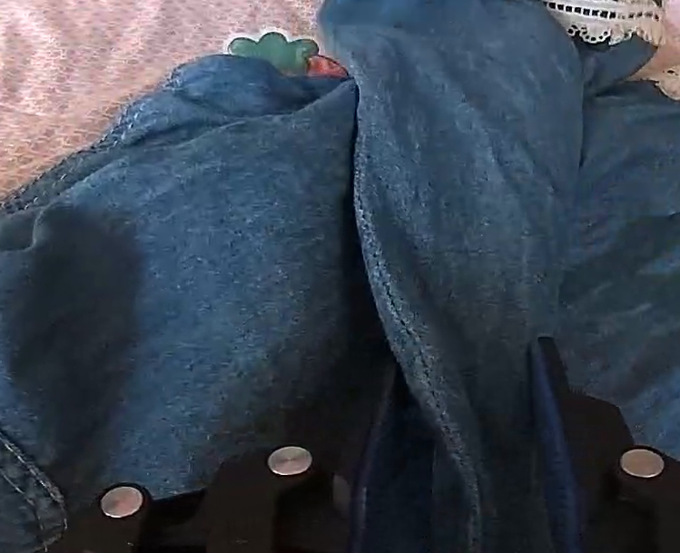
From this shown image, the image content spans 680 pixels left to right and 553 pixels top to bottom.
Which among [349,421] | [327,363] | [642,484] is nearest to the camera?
[642,484]

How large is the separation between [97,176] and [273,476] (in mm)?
76

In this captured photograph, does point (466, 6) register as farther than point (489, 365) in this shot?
Yes

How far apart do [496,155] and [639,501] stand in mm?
98

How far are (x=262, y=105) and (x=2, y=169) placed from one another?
0.279 ft

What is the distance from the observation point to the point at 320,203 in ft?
0.398

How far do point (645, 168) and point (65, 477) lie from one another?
197 mm

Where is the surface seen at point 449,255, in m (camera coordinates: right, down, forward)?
(0.024, -0.005, 0.123)

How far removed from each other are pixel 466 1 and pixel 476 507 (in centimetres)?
16.5

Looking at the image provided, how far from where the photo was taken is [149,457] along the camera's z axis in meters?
0.101

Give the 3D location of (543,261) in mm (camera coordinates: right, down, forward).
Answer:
(49, -3, 130)

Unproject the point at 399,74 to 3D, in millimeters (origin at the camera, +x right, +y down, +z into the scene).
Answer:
(15, -54, 143)

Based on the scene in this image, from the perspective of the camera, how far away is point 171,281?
0.109m

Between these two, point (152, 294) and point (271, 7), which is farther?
point (271, 7)

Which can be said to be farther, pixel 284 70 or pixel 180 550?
pixel 284 70

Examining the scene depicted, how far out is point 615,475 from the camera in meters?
0.069

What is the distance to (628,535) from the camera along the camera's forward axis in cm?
6.2

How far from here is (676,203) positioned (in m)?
0.171

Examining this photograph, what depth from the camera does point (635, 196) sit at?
16.9 cm

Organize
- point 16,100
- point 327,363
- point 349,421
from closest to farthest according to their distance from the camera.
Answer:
point 349,421, point 327,363, point 16,100

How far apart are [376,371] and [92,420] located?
5.8cm

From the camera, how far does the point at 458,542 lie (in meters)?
0.100

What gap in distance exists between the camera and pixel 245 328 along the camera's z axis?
110 millimetres
